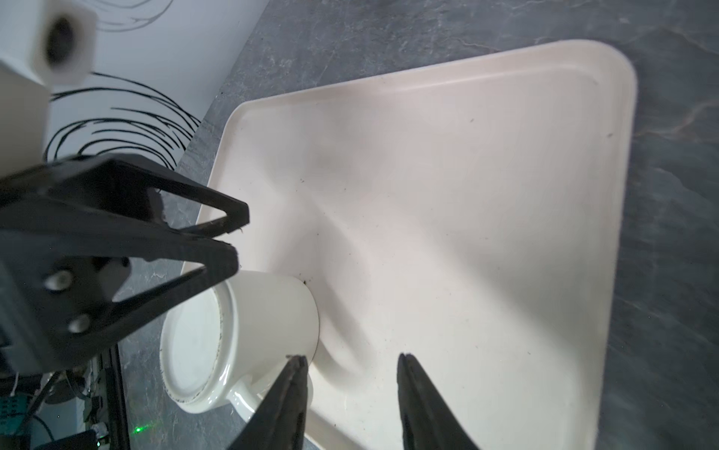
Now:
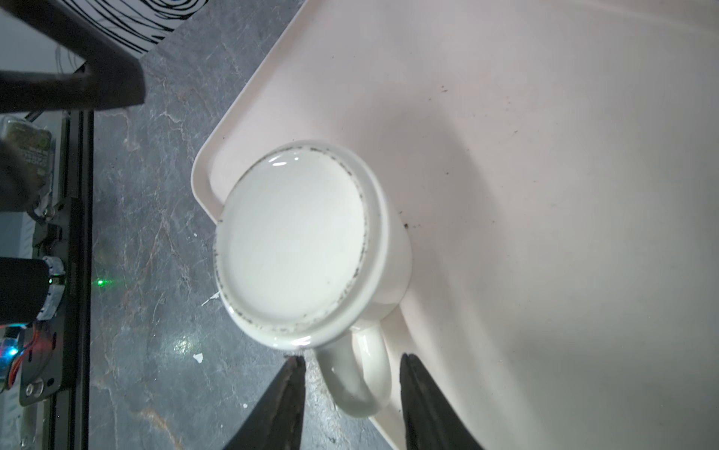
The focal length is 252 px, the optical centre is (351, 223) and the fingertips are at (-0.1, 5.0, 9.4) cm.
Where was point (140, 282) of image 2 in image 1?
[160, 413]
